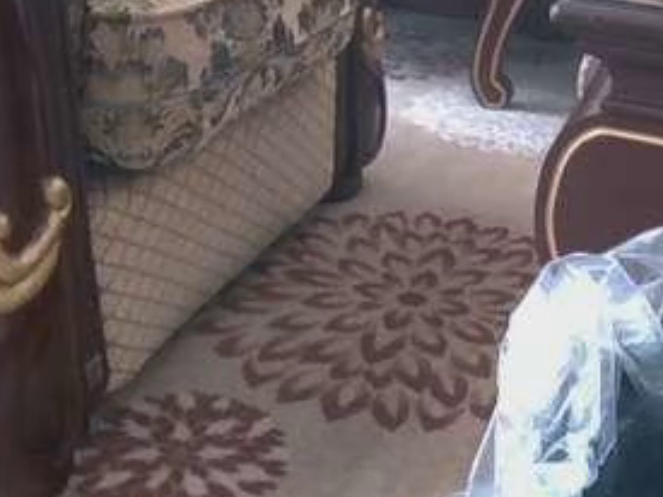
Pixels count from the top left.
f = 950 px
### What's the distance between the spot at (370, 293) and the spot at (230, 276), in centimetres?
19.9

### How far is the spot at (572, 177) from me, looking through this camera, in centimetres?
75.1

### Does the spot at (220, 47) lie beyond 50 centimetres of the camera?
yes

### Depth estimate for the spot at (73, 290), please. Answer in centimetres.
88.7

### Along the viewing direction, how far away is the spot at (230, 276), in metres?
1.233

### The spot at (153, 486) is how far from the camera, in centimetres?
95.3

